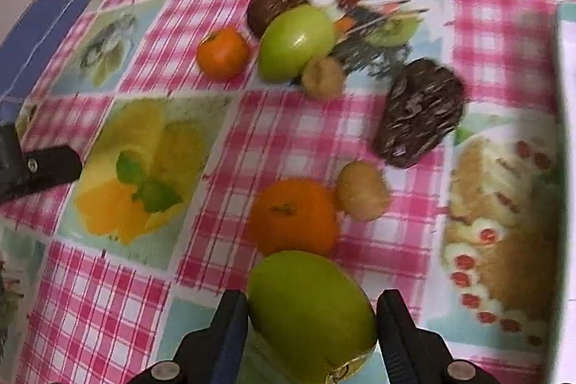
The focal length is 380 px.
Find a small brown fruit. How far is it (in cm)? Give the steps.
Position in the image: (361, 190)
Edge pixels: (363, 160), (363, 222)
Apparent size = 222 − 160 = 62 px
Actual size ≈ 2.7 cm
Distance = focal length × actual size ÷ apparent size = 380 × 2.7 ÷ 62 = 16.5 cm
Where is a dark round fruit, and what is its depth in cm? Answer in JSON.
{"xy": [270, 10], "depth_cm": 21.7}
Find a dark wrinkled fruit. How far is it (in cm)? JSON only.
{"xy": [420, 112], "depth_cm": 16.5}
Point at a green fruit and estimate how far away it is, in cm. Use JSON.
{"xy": [312, 317], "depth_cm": 10.9}
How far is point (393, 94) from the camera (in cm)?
17.1
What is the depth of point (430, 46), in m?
0.207
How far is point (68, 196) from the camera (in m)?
0.245
